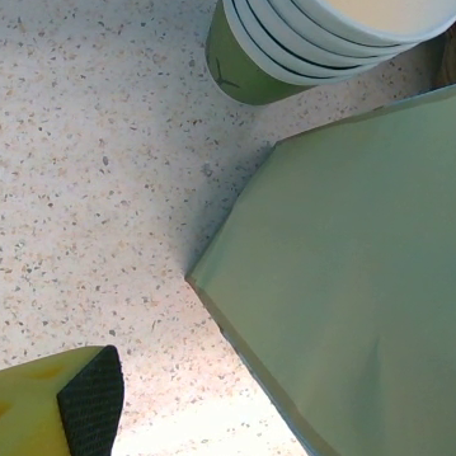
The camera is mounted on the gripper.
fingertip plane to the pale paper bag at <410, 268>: 0.019 m
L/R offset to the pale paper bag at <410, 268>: right: 0.028 m
